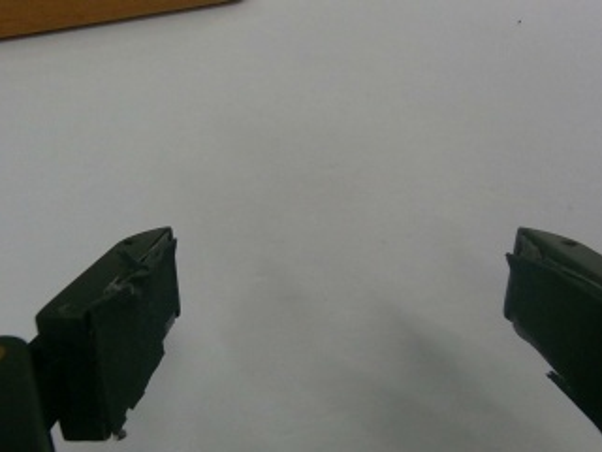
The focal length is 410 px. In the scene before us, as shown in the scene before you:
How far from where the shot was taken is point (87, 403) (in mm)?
64

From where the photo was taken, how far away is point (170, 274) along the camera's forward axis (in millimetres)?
89

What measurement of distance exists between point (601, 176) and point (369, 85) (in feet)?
0.334

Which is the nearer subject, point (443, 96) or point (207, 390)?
point (207, 390)

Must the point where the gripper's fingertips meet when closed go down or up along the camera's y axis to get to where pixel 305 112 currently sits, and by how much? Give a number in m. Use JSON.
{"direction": "up", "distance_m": 0.054}

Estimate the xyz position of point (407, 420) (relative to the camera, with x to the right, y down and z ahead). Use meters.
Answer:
(0.030, 0.055, 0.114)

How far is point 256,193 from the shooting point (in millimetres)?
149

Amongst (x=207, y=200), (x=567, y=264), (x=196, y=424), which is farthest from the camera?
(x=207, y=200)

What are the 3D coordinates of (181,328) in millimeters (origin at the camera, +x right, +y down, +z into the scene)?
(-36, 31, 123)

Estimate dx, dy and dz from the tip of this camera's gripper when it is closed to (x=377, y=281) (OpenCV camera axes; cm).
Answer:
(1.5, 1.2, 2.2)

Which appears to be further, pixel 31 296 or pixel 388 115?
pixel 388 115

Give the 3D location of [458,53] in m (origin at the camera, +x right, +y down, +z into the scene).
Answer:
(0.076, -0.083, 0.196)

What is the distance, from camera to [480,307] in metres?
0.132

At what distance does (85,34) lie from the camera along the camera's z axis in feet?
0.623

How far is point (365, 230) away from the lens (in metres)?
0.143

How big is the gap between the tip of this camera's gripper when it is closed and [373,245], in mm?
32

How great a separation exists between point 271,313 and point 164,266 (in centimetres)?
5.0

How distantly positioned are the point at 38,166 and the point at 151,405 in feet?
0.320

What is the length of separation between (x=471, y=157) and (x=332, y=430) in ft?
0.377

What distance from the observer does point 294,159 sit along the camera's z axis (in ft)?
0.517

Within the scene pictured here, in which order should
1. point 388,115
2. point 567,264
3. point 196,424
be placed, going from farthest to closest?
1. point 388,115
2. point 196,424
3. point 567,264

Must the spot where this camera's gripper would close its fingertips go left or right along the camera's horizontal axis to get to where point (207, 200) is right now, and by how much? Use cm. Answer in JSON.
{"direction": "left", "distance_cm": 4.3}

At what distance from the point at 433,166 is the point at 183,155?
0.097 m

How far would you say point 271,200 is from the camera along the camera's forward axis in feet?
0.484

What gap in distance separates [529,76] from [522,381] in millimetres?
143

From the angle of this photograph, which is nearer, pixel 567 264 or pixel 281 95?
pixel 567 264

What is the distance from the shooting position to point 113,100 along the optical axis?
169 mm
